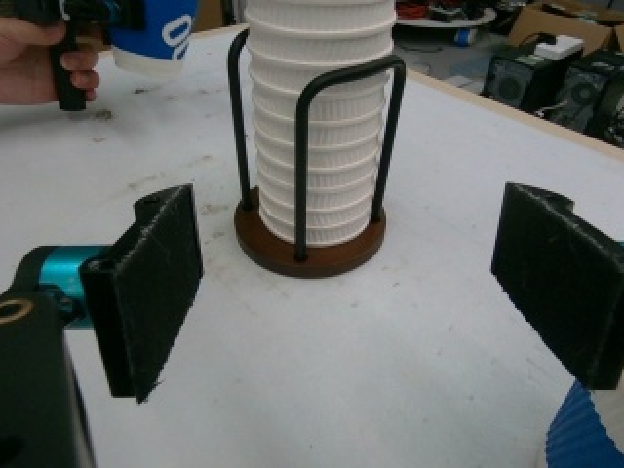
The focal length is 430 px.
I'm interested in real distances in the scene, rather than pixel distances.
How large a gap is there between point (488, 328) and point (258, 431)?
0.459ft

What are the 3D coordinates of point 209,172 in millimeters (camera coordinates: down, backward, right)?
(-52, -359, -87)

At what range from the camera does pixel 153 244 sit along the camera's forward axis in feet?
0.27

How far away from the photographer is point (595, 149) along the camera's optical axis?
403 millimetres

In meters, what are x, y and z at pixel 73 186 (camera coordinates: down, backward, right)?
(-0.039, -0.341, -0.192)

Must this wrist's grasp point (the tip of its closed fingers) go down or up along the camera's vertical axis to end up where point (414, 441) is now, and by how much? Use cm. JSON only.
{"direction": "down", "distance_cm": 8.9}

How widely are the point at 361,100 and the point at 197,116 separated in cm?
27.1

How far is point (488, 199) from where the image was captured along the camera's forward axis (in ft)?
1.11

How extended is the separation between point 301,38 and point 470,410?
0.636ft

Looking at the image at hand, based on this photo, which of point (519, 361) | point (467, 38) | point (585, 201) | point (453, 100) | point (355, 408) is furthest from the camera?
point (467, 38)

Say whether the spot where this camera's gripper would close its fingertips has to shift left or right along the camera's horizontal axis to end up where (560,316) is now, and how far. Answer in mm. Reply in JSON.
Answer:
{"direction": "right", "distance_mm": 40}

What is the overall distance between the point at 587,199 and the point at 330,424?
283 millimetres

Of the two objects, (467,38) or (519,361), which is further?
(467,38)

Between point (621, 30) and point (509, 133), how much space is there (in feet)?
7.37

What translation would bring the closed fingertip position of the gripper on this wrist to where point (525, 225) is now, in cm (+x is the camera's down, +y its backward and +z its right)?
(-0.8, 1.7, 3.9)

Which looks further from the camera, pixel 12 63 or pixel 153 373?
pixel 12 63

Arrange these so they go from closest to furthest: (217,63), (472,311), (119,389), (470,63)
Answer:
(119,389) < (472,311) < (217,63) < (470,63)

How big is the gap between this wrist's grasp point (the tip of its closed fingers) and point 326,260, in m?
0.15

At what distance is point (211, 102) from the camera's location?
46.7cm

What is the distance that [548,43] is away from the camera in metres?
1.51

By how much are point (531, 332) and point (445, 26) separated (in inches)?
111.83

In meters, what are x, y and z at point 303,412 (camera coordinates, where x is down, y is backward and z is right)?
(0.086, -0.204, -0.004)

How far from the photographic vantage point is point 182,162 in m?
0.37

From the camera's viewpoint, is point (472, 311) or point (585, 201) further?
point (585, 201)

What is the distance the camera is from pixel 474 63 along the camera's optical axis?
8.032ft

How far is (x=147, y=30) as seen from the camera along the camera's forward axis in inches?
13.34

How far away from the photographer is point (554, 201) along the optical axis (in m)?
0.09
